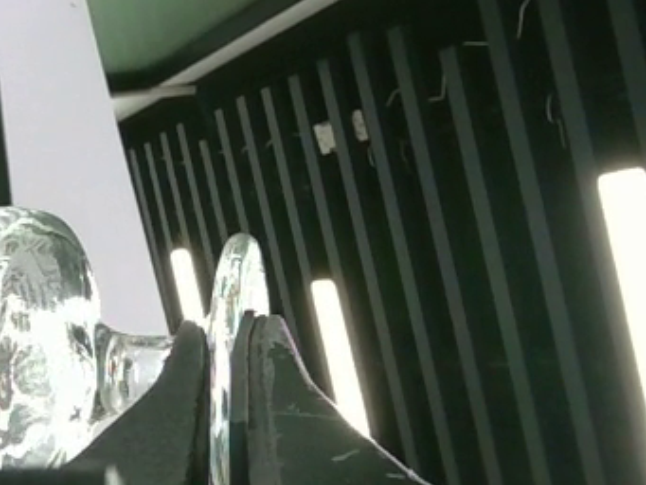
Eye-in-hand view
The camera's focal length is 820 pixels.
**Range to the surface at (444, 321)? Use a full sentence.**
In this image, the depth of the surface at (444, 321) is roughly 2.27 m.

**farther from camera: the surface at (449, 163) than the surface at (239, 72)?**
no

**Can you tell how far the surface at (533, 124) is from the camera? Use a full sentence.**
Relative to the camera, the surface at (533, 124) sits at a depth of 1.83 m.

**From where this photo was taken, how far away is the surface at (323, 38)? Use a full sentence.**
The camera is separated from the surface at (323, 38) by 2.29 m.

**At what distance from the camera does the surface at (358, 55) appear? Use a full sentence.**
The z-distance from the camera to the surface at (358, 55) is 2.19 m.

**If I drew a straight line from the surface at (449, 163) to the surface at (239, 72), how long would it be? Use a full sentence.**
The straight-line distance between the surface at (449, 163) and the surface at (239, 72) is 0.85 m.

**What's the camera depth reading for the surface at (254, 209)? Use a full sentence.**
The camera depth at the surface at (254, 209) is 2.73 m.

